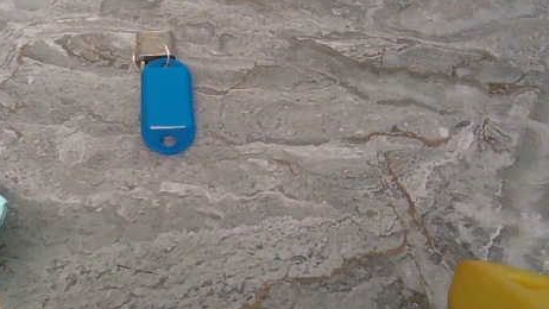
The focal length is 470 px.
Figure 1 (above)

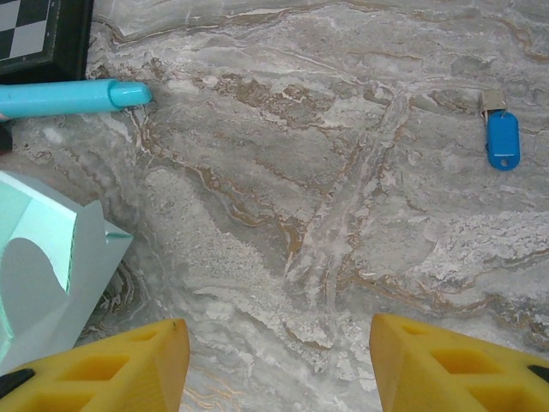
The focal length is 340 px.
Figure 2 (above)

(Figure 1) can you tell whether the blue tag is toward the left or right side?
left
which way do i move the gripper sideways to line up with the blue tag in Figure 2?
right
